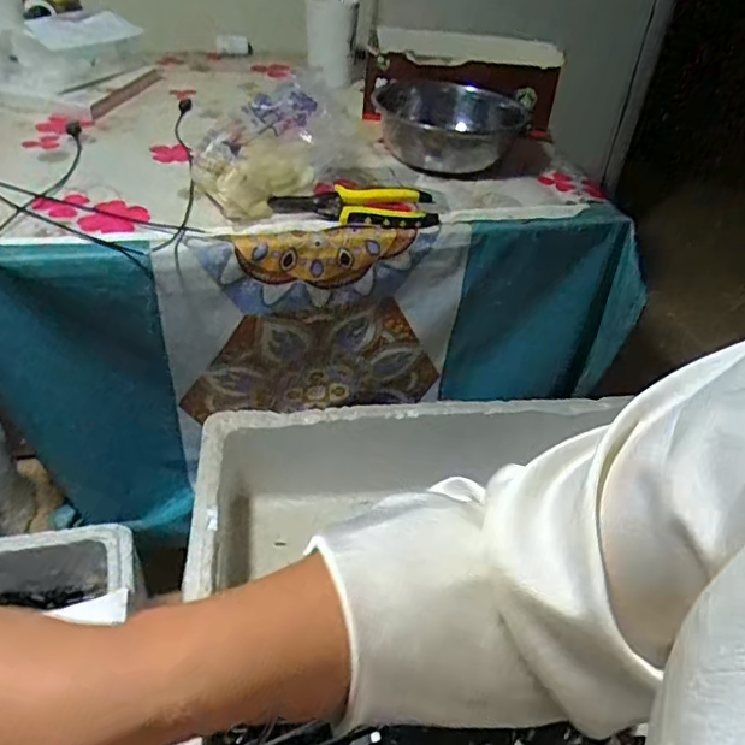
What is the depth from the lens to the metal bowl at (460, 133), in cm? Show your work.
Edge pixels: (372, 97), (528, 122)
Physical span across the line of sight ~ 19.5 cm
Span in pixels = sqrt((528 - 372)**2 + (122 - 97)**2) = 158 px
Focal length ~ 670 px
Depth = focal length * physical span / span in pixels = 670 * 19.5 / 158 = 82.7 cm
